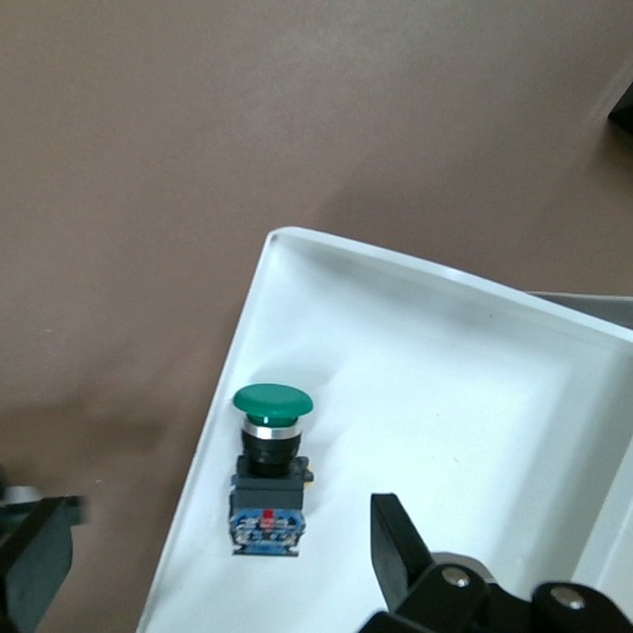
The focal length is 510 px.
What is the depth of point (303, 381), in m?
0.260
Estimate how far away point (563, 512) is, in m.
0.256
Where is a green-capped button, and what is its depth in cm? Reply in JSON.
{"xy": [272, 405], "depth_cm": 22.9}
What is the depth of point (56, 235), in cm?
33.3
